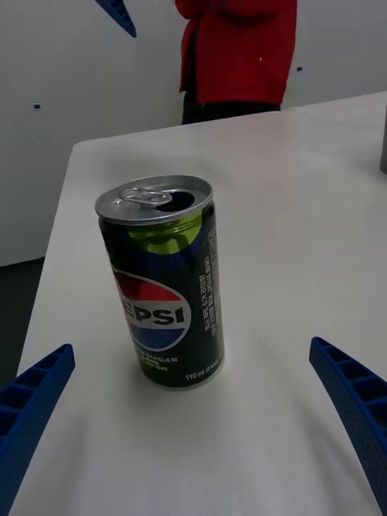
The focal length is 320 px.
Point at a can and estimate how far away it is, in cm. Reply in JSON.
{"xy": [161, 250], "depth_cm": 12.5}
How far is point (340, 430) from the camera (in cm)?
14.4
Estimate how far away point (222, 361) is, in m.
0.183
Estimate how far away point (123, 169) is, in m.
0.538
